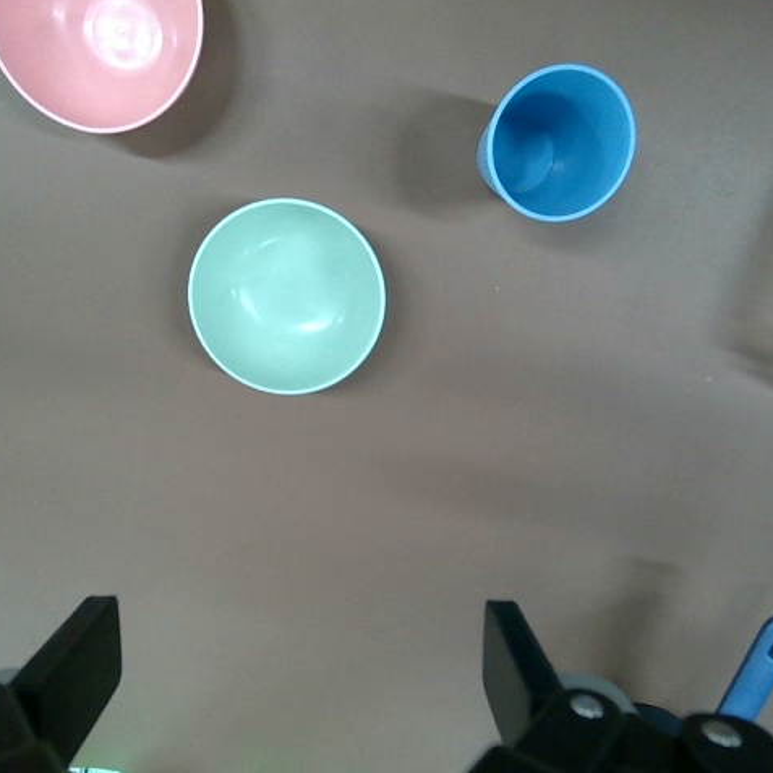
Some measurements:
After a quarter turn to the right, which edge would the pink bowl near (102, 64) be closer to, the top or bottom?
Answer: Top
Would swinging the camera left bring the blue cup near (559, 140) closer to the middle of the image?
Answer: No
